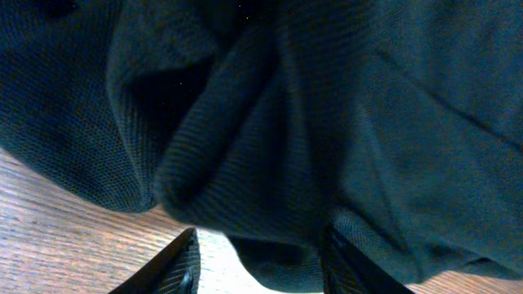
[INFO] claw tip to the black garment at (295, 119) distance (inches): 2
